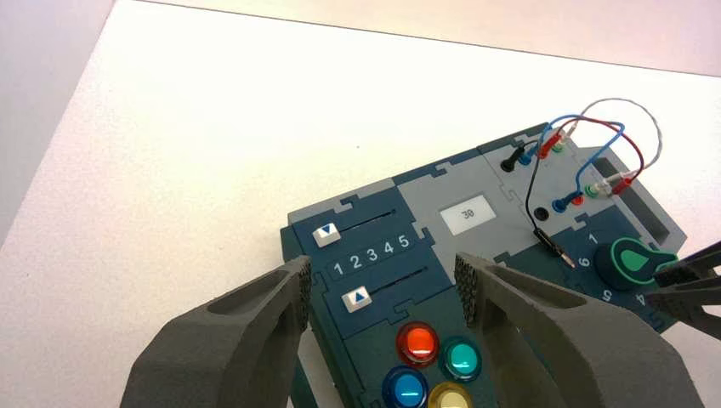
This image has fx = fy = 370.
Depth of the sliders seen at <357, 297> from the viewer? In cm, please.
It's about 26.6 cm away.

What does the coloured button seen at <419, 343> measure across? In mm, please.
Around 31 mm across.

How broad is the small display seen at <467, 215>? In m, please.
It's about 0.025 m across.

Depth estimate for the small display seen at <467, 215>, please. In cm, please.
About 32.5 cm.

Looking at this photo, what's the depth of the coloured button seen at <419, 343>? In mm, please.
261 mm or so.

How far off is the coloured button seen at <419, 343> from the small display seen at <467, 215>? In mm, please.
Estimated: 122 mm.

